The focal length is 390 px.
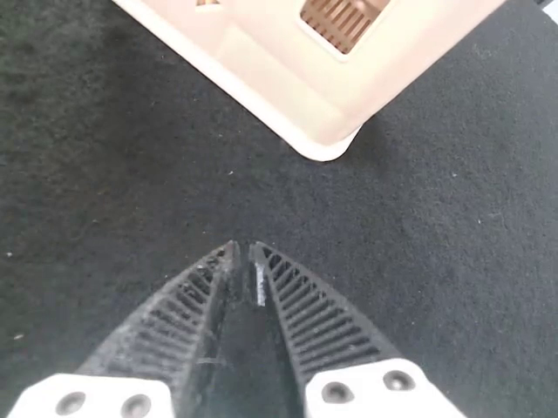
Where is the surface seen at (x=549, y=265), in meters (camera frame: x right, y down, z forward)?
(0.154, 0.035, 0.221)

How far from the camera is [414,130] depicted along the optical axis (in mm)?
221

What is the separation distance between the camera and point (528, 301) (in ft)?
0.68

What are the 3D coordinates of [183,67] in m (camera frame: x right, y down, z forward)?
(-0.042, -0.063, 0.183)

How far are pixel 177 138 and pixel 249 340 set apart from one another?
0.09m

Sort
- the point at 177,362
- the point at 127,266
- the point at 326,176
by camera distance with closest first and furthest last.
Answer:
the point at 177,362, the point at 127,266, the point at 326,176

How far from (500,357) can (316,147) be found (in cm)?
13.3

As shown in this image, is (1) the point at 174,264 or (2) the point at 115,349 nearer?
(2) the point at 115,349

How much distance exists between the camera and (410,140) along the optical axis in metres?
0.22

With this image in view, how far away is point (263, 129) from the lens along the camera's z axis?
0.19 meters

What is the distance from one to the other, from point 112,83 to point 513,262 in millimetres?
218

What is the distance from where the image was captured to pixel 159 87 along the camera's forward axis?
0.17 m

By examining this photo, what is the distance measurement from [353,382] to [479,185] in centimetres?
18.1

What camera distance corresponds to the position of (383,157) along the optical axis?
0.21m

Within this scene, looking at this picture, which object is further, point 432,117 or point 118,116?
point 432,117

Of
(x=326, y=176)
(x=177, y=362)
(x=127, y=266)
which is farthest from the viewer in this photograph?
(x=326, y=176)

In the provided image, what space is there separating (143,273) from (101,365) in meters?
0.06

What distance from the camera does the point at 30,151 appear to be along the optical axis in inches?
5.86

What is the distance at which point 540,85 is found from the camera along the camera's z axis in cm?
28.9

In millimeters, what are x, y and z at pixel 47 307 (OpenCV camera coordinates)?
(-76, 35, 134)

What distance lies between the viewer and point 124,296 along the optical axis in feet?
0.47

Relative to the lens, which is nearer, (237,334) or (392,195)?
(237,334)

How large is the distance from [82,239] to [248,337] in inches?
2.82
